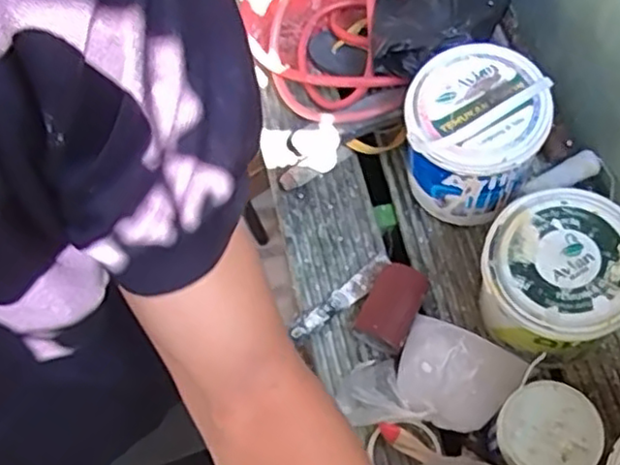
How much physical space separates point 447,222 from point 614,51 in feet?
1.05

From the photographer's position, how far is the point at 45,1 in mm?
181

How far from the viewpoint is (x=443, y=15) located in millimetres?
914

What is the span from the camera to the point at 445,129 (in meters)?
0.82

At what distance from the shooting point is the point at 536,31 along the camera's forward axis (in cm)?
102.4

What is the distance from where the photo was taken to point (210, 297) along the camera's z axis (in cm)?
29.2

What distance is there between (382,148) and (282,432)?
29.31 inches

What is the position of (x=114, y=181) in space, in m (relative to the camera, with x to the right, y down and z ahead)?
(-0.070, -0.018, 0.242)

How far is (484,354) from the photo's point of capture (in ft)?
2.77

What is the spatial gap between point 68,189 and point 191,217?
0.153 ft

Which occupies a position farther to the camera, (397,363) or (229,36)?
(397,363)

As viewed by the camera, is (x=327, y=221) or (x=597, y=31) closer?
(x=597, y=31)

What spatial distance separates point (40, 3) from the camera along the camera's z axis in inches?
7.13

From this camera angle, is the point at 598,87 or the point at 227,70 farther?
the point at 598,87

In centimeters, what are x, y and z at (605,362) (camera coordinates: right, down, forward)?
(39.7, 17.5, 89.6)

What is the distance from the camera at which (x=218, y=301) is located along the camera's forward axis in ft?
0.97

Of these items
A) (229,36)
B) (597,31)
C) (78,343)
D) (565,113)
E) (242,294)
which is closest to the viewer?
(229,36)

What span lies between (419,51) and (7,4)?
798mm

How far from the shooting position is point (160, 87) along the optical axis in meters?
0.23

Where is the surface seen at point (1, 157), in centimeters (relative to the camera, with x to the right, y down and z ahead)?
(-10.0, -2.4, 21.7)

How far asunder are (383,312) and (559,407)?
0.25m

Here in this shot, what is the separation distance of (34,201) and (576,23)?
86.6 centimetres

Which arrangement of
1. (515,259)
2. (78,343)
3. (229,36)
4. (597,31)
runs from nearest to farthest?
(229,36)
(78,343)
(515,259)
(597,31)
